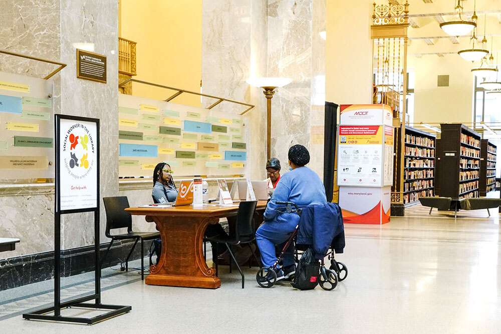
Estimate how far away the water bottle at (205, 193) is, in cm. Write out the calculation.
Opposite edges: (205, 180), (205, 204)
Real span: about 24.2 cm
Span in the image = 204 - 180 = 24 px
Focal length: about 580 px
Distance from the camera = focal length * real span / span in the image = 580 * 24.2 / 24 = 584.8 cm
